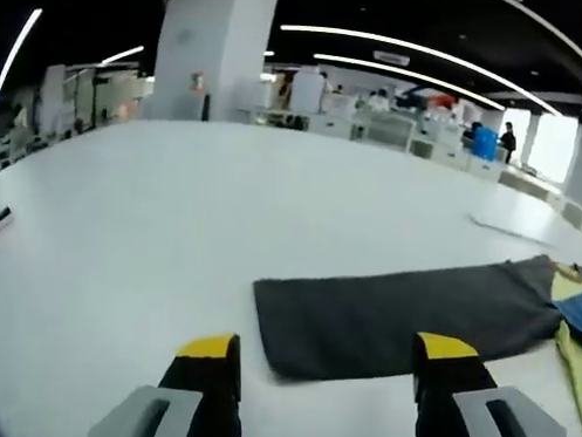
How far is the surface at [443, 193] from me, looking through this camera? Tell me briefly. 49.3 cm, roughly.
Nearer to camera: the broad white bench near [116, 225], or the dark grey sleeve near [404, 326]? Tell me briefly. The dark grey sleeve is nearer.
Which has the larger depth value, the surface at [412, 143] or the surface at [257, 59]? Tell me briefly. Probably the surface at [257, 59].
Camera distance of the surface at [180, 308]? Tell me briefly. That's 16.6 cm.
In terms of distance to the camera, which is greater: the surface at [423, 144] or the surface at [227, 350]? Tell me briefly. The surface at [423, 144] is the farther one.
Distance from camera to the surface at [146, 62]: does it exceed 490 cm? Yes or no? no
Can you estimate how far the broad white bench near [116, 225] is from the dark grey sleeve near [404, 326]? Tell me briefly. Around 32.8 cm.
